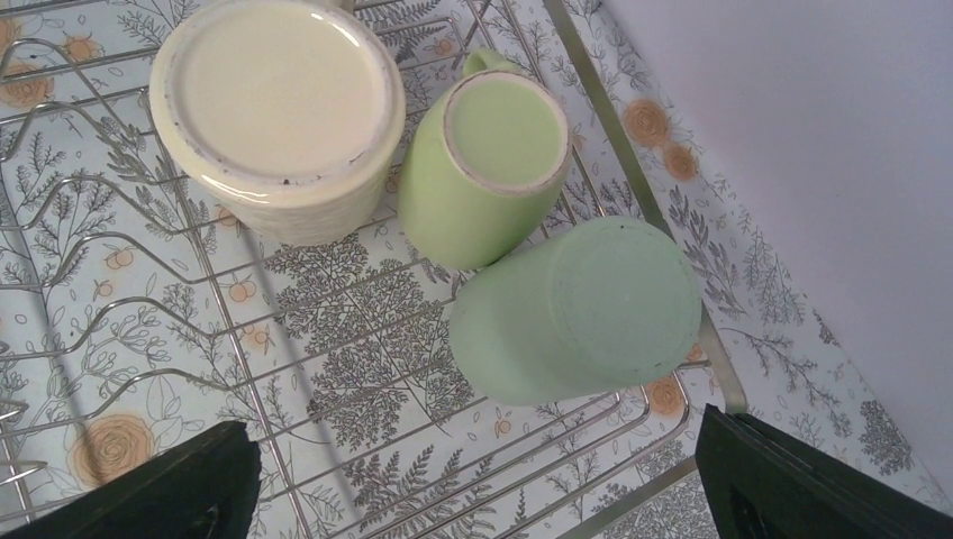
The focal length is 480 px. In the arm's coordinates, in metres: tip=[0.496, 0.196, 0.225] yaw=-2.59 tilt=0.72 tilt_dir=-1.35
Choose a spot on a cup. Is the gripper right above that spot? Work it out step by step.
Cup: at (484, 168)
Spot straight below the gripper: (401, 405)
Offset right in the picture: about 0.020 m
Offset up in the picture: about 0.098 m
Picture right, in the arm's axes = (cos(yaw), sin(yaw)) = (cos(-2.59), sin(-2.59)) = (-0.852, -0.524)
Picture up, in the arm's axes = (-sin(yaw), cos(yaw)) = (0.524, -0.852)
Move = offset right * picture right + offset up * picture up = 0.020 * (-0.852, -0.524) + 0.098 * (0.524, -0.852) = (0.034, -0.094) m
New position = tip + move = (0.496, 0.196) + (0.034, -0.094) = (0.530, 0.102) m
Length of the move = sqrt(0.034^2 + (-0.094)^2) = 0.100 m
Lined up (within 0.02 m)? 0.100 >= 0.02, so no
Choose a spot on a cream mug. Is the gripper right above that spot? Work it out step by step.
Cream mug: at (275, 87)
Spot straight below the gripper: (401, 405)
Offset right in the picture: about -0.066 m
Offset up in the picture: about 0.133 m
Picture right, in the arm's axes = (cos(yaw), sin(yaw)) = (cos(-2.59), sin(-2.59)) = (-0.852, -0.524)
Picture up, in the arm's axes = (-sin(yaw), cos(yaw)) = (0.524, -0.852)
Move = offset right * picture right + offset up * picture up = -0.066 * (-0.852, -0.524) + 0.133 * (0.524, -0.852) = (0.126, -0.079) m
New position = tip + move = (0.496, 0.196) + (0.126, -0.079) = (0.622, 0.117) m
Length of the move = sqrt(0.126^2 + (-0.079)^2) = 0.149 m
Lined up (within 0.02 m)? 0.149 >= 0.02, so no
